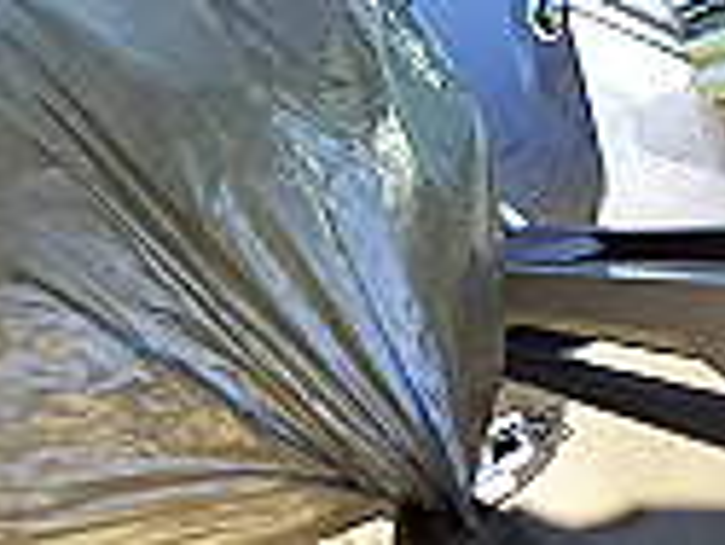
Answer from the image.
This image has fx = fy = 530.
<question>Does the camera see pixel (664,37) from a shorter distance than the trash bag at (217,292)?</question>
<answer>Nope.</answer>
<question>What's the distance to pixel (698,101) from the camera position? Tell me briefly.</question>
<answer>Close to 124.3 cm.</answer>
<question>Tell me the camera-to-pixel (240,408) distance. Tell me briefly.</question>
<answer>Close to 12.5 cm.</answer>
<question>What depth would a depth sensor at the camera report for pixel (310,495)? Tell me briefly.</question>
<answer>About 12.7 cm from the camera.</answer>
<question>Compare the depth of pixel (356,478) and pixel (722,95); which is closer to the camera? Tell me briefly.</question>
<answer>Pixel (356,478), it seems.</answer>
